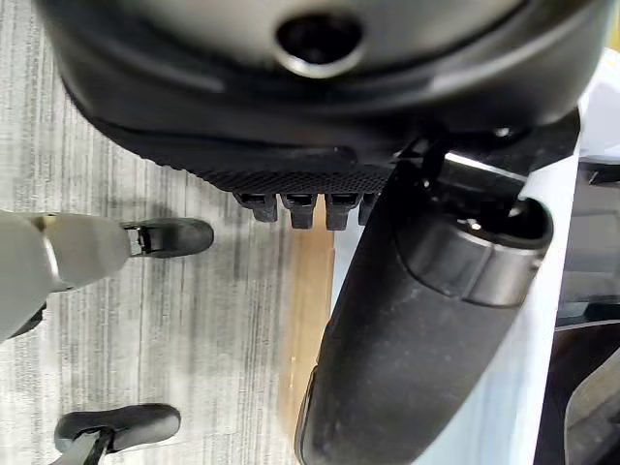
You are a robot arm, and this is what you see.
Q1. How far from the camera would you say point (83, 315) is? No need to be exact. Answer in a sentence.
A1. From where the picture was taken, point (83, 315) is about 0.50 m away.

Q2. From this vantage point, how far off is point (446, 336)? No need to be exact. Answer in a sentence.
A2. The camera sees point (446, 336) at a depth of 0.07 m.

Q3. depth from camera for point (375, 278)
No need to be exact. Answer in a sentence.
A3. The camera is separated from point (375, 278) by 0.07 m.

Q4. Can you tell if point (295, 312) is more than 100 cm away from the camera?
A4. No.

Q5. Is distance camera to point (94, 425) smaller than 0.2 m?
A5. No.

